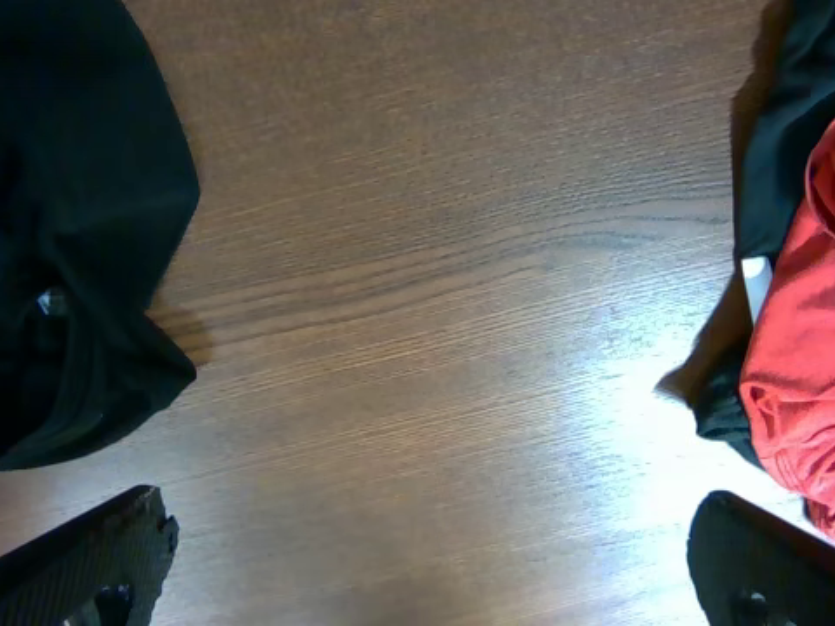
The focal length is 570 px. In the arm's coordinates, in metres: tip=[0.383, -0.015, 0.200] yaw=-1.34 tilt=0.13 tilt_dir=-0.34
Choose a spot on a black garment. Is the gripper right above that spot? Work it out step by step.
Black garment: at (39, 188)
Where the gripper would land: (404, 251)
Offset right in the picture ≈ -0.171 m
Offset up in the picture ≈ 0.034 m
Picture right, in the arm's axes = (cos(yaw), sin(yaw)) = (cos(-1.34), sin(-1.34)) = (0.229, -0.973)
Picture up, in the arm's axes = (-sin(yaw), cos(yaw)) = (0.973, 0.229)
Move = offset right * picture right + offset up * picture up = -0.171 * (0.229, -0.973) + 0.034 * (0.973, 0.229) = (-0.006, 0.174) m
Goal = tip + move = (0.383, -0.015) + (-0.006, 0.174) = (0.377, 0.159) m
Distance to move = sqrt((-0.006)^2 + 0.174^2) = 0.174 m
Lined up (within 0.02 m)? 0.174 >= 0.02, so no
